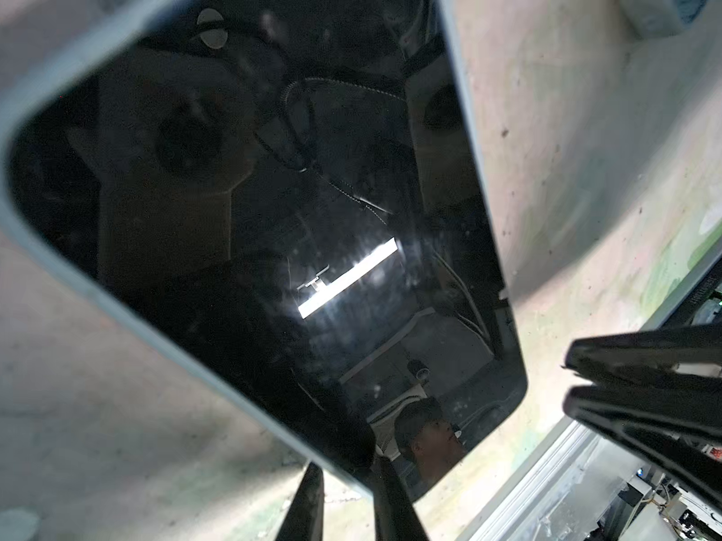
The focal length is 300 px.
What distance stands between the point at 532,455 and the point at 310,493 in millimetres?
212

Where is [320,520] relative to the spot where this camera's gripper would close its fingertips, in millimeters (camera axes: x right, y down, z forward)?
(-5, 0, -18)

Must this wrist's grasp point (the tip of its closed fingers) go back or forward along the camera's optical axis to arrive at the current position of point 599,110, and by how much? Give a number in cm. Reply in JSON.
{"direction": "forward", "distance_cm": 2.5}

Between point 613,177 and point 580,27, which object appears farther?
point 613,177

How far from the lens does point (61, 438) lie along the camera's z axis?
0.055 m

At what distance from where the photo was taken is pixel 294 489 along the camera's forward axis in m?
0.095

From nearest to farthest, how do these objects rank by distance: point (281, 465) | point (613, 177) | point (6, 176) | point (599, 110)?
point (6, 176)
point (281, 465)
point (599, 110)
point (613, 177)

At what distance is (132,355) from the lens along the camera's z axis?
0.058 meters

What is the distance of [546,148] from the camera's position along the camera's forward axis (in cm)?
10.6

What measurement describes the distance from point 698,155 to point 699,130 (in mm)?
19

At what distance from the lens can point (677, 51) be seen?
0.128 meters

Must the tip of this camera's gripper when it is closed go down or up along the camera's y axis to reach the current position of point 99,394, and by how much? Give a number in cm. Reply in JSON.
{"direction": "up", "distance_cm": 3.5}

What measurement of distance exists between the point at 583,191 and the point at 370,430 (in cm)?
11.9

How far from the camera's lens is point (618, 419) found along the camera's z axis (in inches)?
3.83

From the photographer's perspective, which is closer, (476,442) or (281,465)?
(281,465)

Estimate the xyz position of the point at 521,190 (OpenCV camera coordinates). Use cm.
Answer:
(5.3, -2.4, 10.6)

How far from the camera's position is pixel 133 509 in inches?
2.65

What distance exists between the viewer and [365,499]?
0.120 m

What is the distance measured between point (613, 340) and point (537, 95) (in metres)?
0.080

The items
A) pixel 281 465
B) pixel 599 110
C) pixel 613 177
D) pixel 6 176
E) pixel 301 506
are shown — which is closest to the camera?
pixel 6 176

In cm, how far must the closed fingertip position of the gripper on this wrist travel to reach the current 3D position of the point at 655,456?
9.9

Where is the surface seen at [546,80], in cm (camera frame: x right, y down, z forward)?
(5.3, -5.1, 9.5)

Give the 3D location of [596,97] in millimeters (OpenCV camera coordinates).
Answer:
(79, -54, 111)

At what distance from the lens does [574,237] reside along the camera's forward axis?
0.137 metres

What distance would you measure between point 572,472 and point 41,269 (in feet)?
1.323

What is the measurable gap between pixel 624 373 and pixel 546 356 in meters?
0.059
